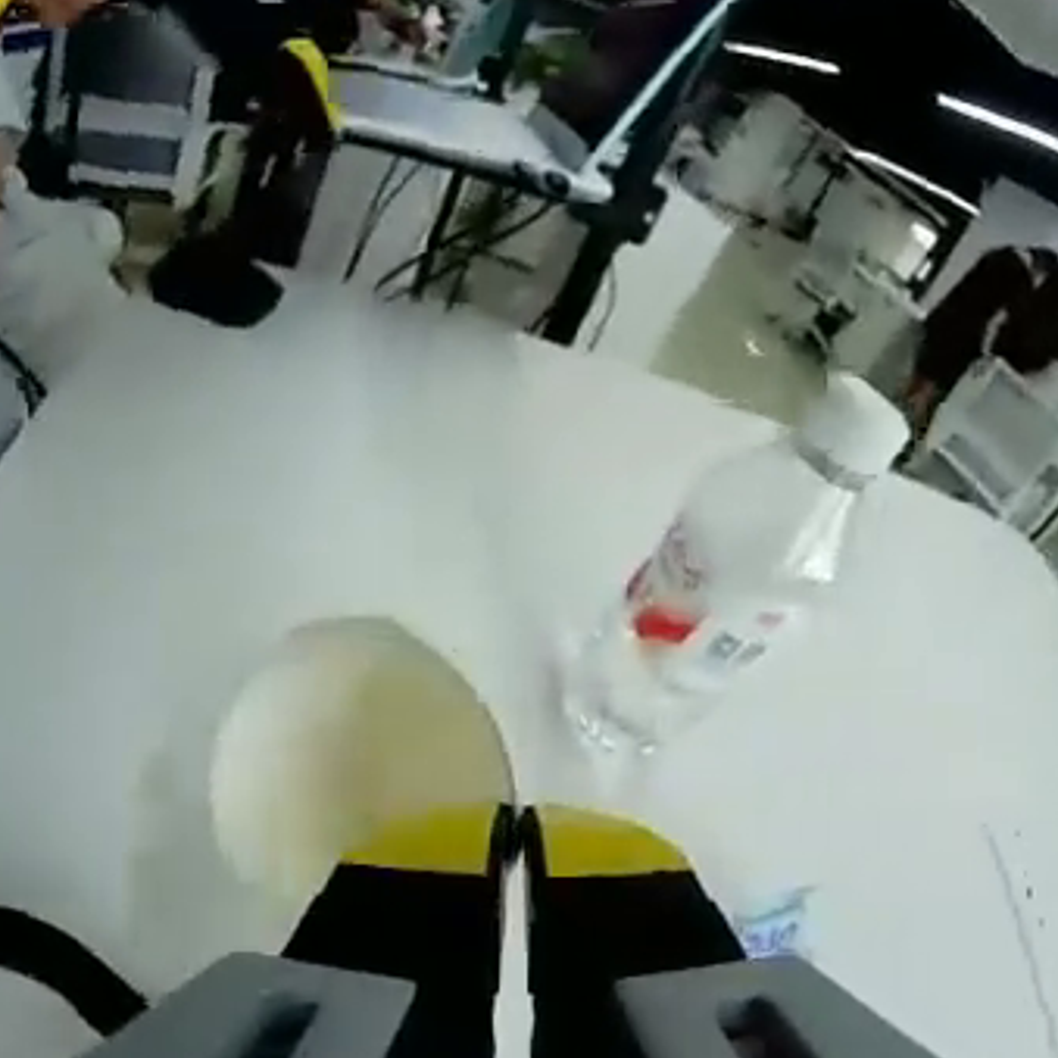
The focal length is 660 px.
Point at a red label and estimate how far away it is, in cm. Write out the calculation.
Position in the image: (666, 622)
Edge pixels: (661, 548), (669, 648)
Size in the image = √((669 − 661)² + (648 − 548)²) = 100 px
Actual size ≈ 3.5 cm
Depth = focal length × actual size / size in the image = 660 × 3.5 / 100 = 23.1 cm
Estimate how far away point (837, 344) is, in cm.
390.1
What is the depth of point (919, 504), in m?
0.681
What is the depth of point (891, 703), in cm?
36.9
